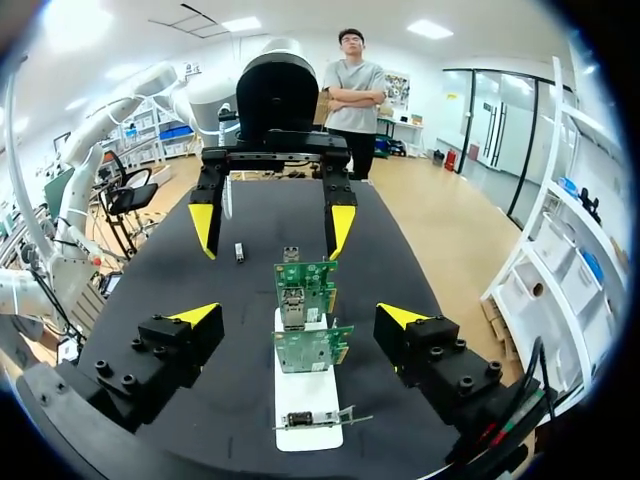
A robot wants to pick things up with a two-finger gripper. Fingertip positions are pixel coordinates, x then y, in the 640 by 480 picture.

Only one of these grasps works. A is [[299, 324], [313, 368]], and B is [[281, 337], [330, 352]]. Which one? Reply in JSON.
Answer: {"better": "A", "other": "finger_hits_object"}

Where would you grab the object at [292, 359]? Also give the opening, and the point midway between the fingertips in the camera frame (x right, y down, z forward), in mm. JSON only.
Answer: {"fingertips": [[263, 348], [359, 338]], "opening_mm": 87, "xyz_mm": [4, 98, 168]}

